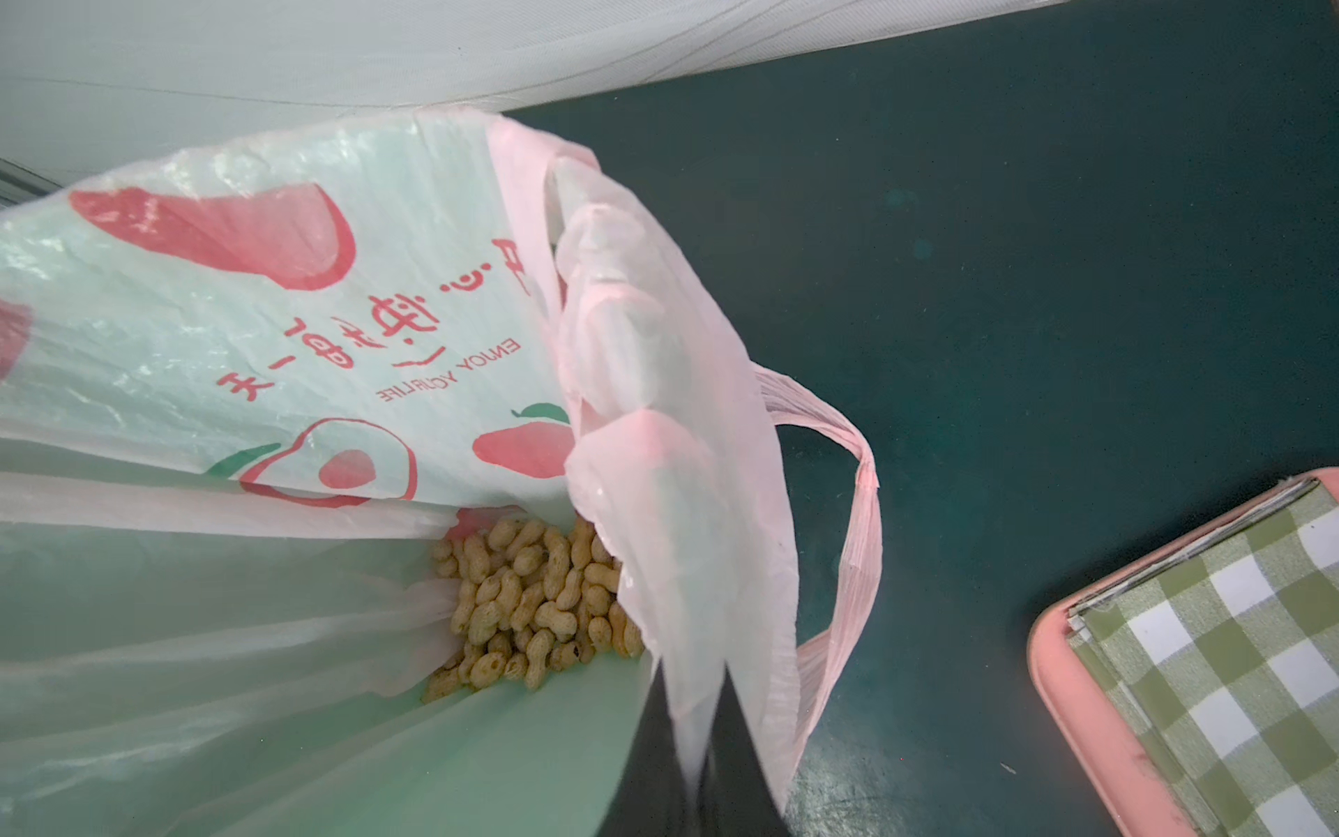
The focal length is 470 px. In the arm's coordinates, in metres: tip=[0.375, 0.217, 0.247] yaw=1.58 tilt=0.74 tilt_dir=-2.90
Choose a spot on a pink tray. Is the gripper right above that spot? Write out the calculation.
Pink tray: at (1127, 780)
Going straight down, the gripper lands at: (688, 675)
Error right in the picture ≈ 0.194 m
Error up in the picture ≈ -0.094 m
Picture right, in the arm's axes = (cos(yaw), sin(yaw)) = (cos(1.58), sin(1.58)) = (-0.009, 1.000)
Picture up, in the arm's axes = (-sin(yaw), cos(yaw)) = (-1.000, -0.009)
Move = error right × picture right + error up × picture up = 0.194 × (-0.009, 1.000) + (-0.094) × (-1.000, -0.009) = (0.092, 0.195) m
Target = tip + move = (0.375, 0.217) + (0.092, 0.195) = (0.467, 0.412) m
Length of the move = √(0.092² + 0.195²) = 0.216 m
Lined up (within 0.02 m)? 0.216 ≥ 0.02, so no
